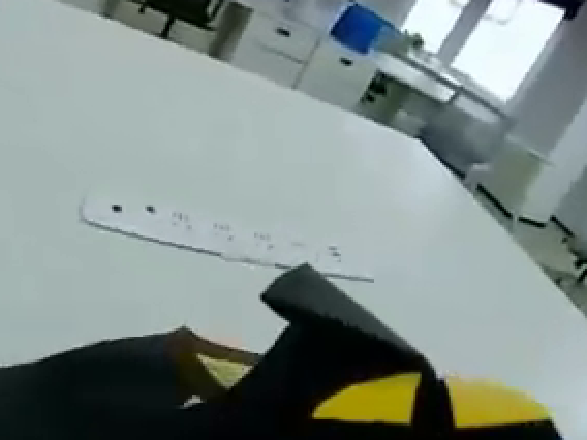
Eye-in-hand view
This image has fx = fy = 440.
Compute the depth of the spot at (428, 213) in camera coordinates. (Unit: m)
0.704

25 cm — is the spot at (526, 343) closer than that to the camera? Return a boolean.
false

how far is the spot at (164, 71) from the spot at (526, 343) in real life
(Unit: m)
0.679

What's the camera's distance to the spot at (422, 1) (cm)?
545.9

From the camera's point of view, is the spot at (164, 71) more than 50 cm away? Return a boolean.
true

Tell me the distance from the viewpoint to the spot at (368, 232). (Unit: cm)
55.3

